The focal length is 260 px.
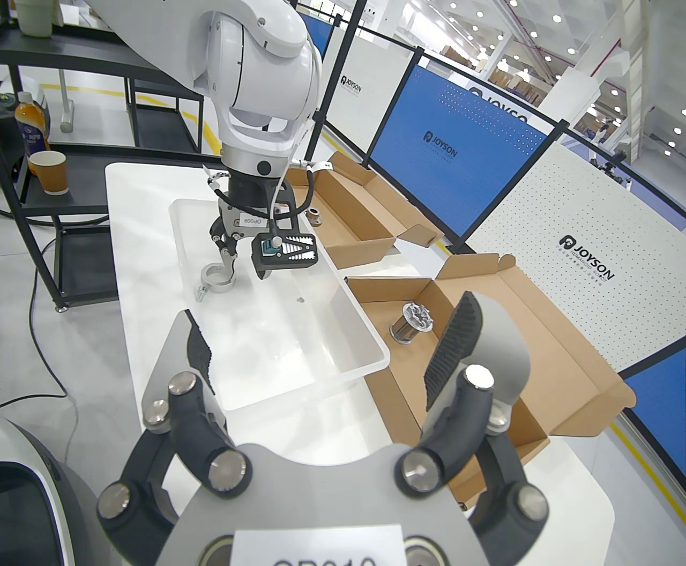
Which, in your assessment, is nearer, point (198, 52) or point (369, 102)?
point (198, 52)

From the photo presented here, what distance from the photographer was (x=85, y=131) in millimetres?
1531

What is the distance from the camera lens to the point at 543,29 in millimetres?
3533

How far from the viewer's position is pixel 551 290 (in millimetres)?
1718

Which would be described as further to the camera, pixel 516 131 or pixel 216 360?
pixel 516 131

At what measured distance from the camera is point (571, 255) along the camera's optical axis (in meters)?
1.62

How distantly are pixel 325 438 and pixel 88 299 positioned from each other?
1.01 m

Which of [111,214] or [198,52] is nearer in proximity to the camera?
[198,52]

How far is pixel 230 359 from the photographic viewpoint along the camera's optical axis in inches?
12.50

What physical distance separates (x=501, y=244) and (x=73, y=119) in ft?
10.08

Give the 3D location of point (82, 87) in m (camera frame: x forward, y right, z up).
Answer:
(1.859, -2.020, 1.531)

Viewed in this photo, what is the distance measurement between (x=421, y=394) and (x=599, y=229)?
6.246ft

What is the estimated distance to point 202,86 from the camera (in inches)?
9.74

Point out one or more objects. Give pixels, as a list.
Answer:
- clear tray (305, 384)

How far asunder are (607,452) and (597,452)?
0.12 m

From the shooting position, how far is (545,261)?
1.73 m

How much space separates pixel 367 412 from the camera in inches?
13.32

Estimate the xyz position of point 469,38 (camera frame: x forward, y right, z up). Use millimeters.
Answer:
(4324, 2367, 4301)
